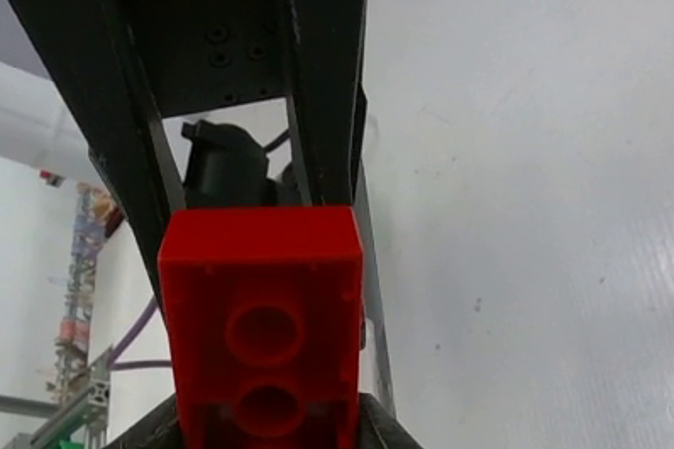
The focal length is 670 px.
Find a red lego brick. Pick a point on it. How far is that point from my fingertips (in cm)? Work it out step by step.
Where the fingertips would meet: at (274, 404), depth ≈ 14.9 cm
Red lego brick: at (259, 283), depth ≈ 10.8 cm
Forward = object depth − fingertip depth = 10.8 − 14.9 = -4.1 cm
Right of the fingertips ≈ -0.1 cm
Down from the fingertips ≈ -2.5 cm
Straight-line distance = √(forward² + right² + down²) = √((-4.1)² + (-0.1)² + (-2.5)²) = 4.8 cm
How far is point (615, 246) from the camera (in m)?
0.358
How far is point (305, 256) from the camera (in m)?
0.106
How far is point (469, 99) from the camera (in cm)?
48.1
